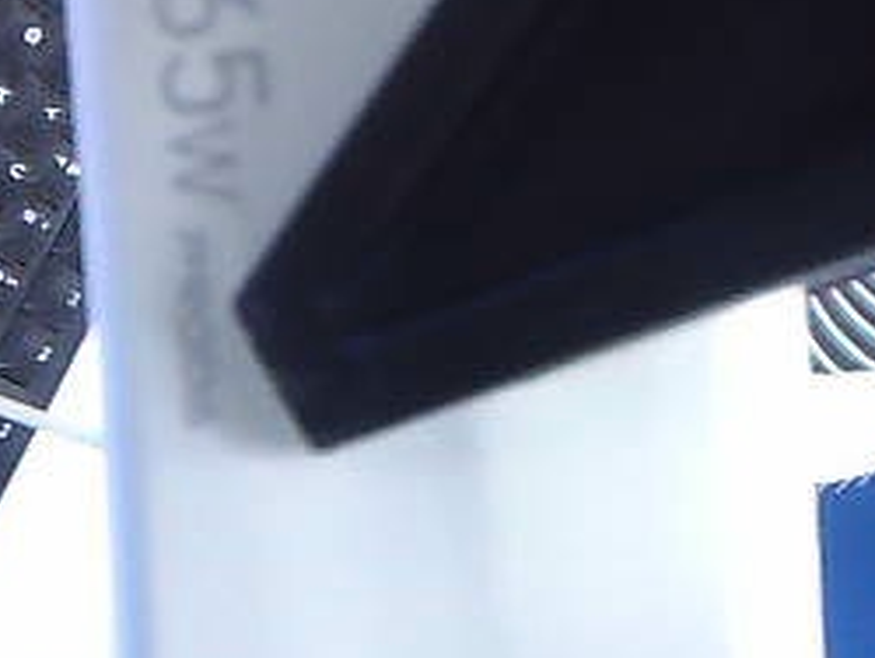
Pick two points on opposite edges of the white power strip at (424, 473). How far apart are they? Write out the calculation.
Real size ≈ 4.1 cm
Edge pixels: (114, 494), (799, 449)
Size in the image = √((799 - 114)² + (494 - 449)²) = 686 px
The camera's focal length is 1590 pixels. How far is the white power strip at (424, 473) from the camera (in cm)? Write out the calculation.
Depth = focal length · real size / size in the image = 1590 · 4.1 / 686 = 9.5 cm
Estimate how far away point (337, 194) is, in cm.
8.9
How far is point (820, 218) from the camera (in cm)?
8.5
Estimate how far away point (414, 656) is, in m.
0.093
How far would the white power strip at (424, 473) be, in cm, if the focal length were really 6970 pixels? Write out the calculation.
Depth = focal length · real size / size in the image = 6970 · 4.1 / 686 = 41.7 cm
